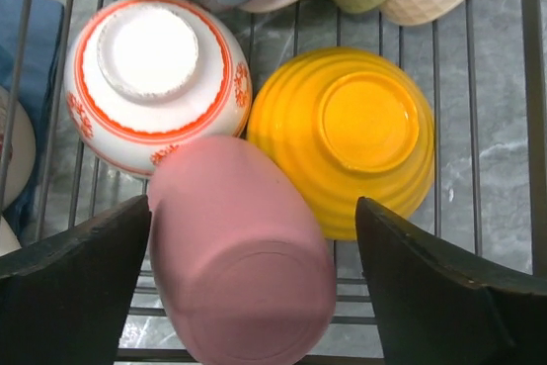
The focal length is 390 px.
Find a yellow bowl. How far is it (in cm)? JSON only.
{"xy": [341, 117], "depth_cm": 20.8}
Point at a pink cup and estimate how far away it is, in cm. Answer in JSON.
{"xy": [244, 274], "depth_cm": 11.7}
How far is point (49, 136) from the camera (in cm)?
25.7
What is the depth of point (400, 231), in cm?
10.5
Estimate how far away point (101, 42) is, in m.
0.19
